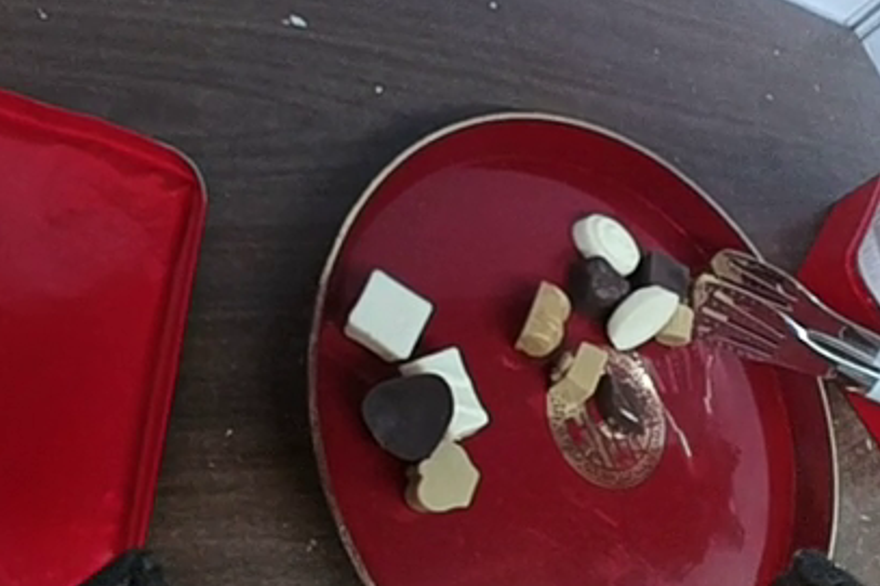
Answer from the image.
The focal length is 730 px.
the chocolate at pixel (407, 409) width, estimated:
31 mm
the chocolate at pixel (407, 409) camera range:
256 mm
